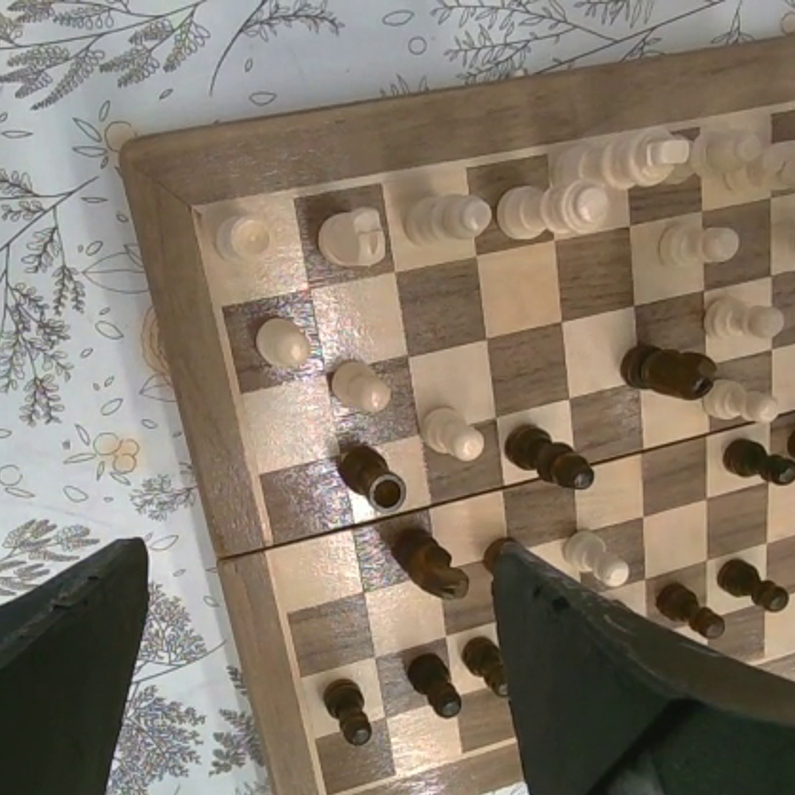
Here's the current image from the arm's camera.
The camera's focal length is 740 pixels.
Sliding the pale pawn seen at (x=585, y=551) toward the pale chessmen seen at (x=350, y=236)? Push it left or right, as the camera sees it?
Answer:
left
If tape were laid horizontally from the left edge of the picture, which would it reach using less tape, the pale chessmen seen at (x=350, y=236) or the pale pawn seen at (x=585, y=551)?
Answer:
the pale chessmen
